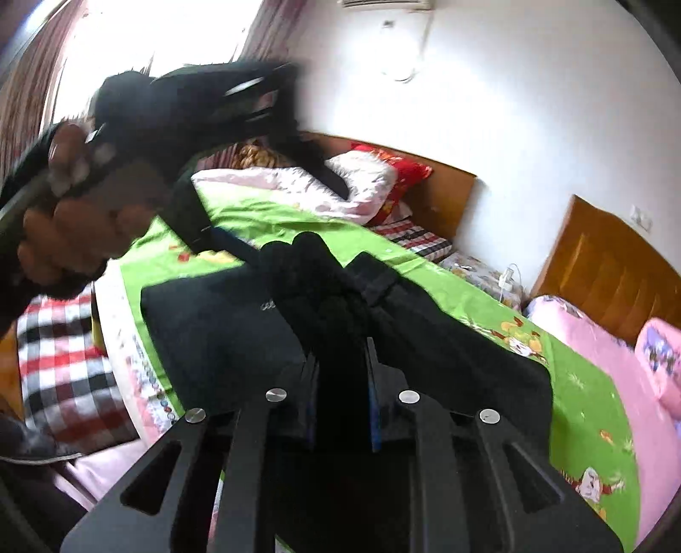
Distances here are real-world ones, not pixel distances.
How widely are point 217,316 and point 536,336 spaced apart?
0.516m

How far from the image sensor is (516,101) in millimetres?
1042

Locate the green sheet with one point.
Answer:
(596, 409)

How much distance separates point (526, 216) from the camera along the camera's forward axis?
123.7cm

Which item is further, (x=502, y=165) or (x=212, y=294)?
(x=502, y=165)

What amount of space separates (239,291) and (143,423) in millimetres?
143

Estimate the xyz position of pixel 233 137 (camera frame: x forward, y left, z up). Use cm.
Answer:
(10.3, 5.1, 6.8)

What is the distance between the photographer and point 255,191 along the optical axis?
62.9 cm

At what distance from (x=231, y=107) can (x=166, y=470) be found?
13.4cm

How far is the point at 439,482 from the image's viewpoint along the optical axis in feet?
0.137

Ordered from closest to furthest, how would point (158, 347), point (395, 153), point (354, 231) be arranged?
point (158, 347) < point (354, 231) < point (395, 153)

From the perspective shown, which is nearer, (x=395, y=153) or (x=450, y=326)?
(x=450, y=326)

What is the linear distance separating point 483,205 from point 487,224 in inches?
4.78

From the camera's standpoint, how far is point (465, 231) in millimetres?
1498

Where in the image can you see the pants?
(324, 289)

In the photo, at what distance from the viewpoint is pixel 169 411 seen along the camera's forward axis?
0.458ft

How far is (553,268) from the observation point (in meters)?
1.105

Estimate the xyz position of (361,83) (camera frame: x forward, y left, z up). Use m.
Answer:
(1.603, -0.147, 1.531)

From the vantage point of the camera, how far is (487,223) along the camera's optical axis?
1.403 metres
